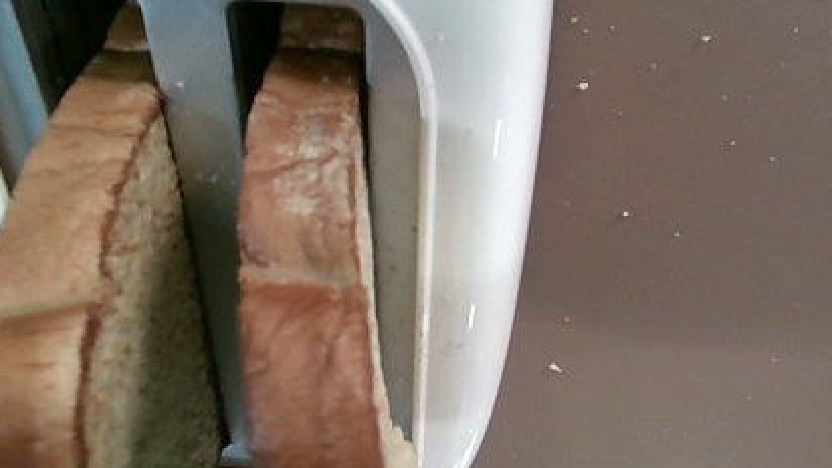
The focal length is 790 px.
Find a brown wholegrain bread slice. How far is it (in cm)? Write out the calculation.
Position in the image: (334, 462)
Opposite edges: (242, 358), (377, 340)
Apparent size = √((377 - 242)² + (358 - 340)²) = 136 px
Actual size ≈ 1.9 cm
Depth = focal length · actual size / apparent size = 790 · 1.9 / 136 = 11.0 cm
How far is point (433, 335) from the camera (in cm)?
17.5
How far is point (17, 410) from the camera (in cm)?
11.4
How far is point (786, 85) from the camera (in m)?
0.298
